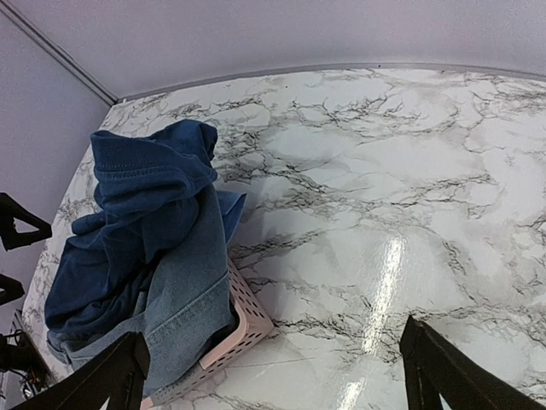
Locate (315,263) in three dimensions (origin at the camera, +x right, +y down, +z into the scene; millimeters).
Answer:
(55, 67, 319)

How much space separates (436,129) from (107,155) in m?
0.353

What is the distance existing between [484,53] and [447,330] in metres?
0.377

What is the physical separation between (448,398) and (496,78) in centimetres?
43.6

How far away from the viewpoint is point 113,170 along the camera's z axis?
0.147 m

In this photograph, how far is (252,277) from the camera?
1.134ft

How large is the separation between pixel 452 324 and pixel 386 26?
15.41 inches

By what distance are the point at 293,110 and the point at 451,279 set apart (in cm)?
32.3

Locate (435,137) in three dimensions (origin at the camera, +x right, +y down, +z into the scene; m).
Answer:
(0.208, -0.080, 0.315)

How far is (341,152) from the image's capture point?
1.201 feet

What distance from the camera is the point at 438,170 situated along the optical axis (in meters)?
0.297

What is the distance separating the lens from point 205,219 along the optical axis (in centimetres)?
26.3

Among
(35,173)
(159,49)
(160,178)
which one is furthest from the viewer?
(35,173)

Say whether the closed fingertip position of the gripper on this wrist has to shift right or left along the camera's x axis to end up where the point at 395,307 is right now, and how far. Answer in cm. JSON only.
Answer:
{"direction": "right", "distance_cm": 12.8}

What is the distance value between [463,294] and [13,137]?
993 millimetres

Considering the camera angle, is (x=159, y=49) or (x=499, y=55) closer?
(x=499, y=55)

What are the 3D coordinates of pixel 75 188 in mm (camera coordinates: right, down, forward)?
(-516, -40, 682)

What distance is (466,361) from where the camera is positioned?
6.0cm

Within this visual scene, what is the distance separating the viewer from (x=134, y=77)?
2.254 feet

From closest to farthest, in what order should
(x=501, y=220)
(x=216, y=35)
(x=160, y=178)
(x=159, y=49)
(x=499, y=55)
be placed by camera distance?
(x=160, y=178)
(x=501, y=220)
(x=499, y=55)
(x=216, y=35)
(x=159, y=49)

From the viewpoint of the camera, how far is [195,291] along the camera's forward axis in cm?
23.1

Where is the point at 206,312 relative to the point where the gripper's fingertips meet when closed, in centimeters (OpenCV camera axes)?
(-5.0, 3.8, 13.4)

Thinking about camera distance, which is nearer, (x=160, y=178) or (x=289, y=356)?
(x=160, y=178)

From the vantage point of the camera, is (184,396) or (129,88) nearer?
(184,396)

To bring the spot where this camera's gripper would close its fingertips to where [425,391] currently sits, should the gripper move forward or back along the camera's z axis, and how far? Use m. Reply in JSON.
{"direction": "back", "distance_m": 0.019}

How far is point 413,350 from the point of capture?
3.26 inches

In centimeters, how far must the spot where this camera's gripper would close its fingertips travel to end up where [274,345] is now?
22.8
